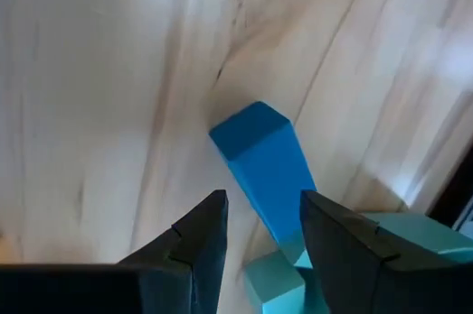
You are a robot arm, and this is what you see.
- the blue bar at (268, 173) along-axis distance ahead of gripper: 2 centimeters.
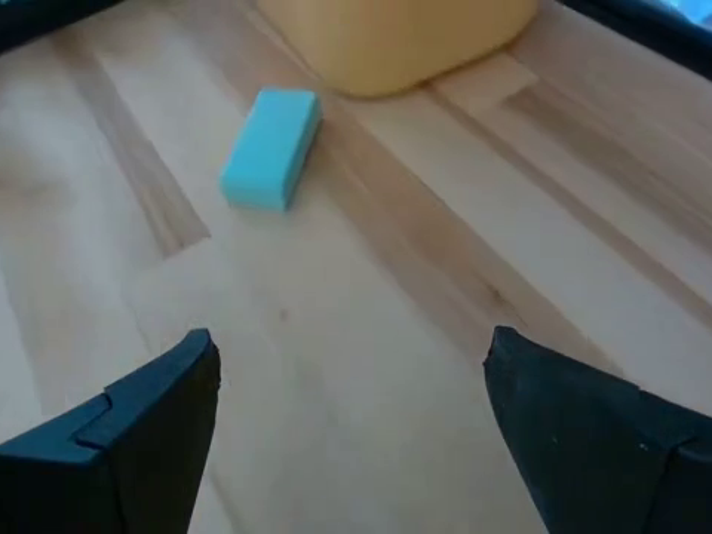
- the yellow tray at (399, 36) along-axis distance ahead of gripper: 13 centimeters.
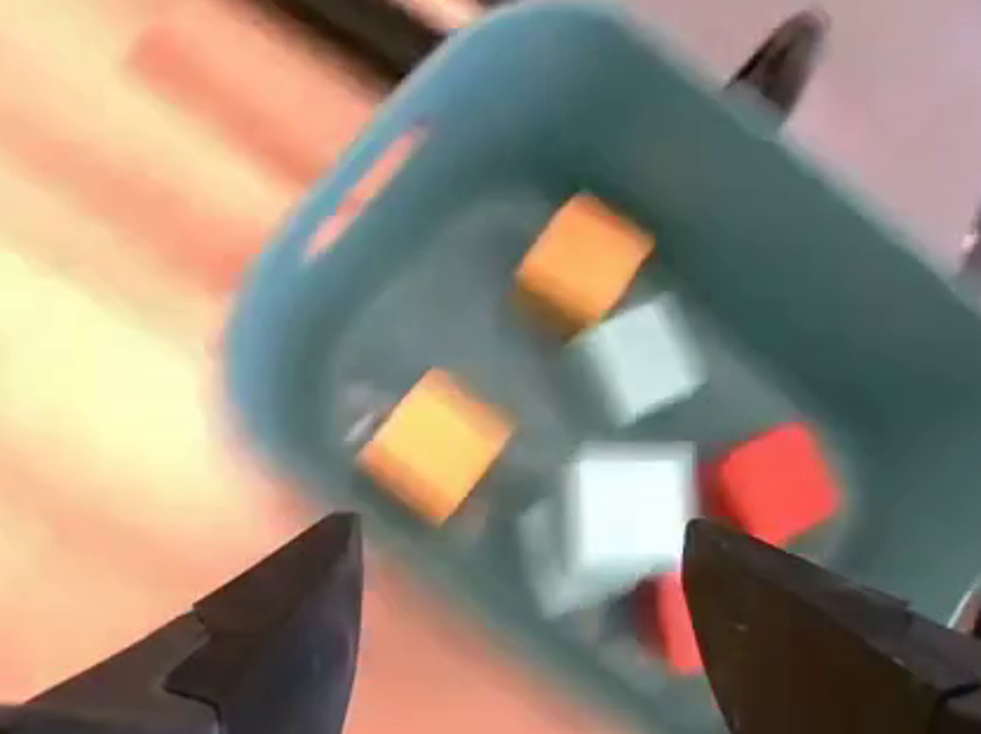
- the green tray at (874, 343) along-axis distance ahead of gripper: 12 centimeters.
